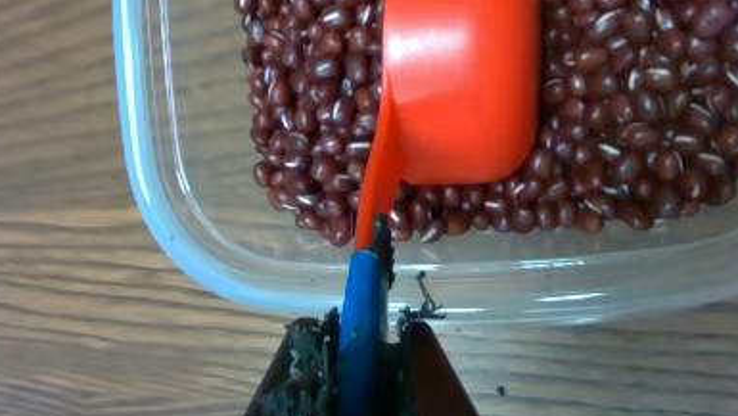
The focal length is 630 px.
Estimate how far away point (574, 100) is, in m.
0.140
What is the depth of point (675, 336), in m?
0.176
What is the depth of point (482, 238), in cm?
19.2
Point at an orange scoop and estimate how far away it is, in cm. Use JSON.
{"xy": [461, 6], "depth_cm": 13.2}
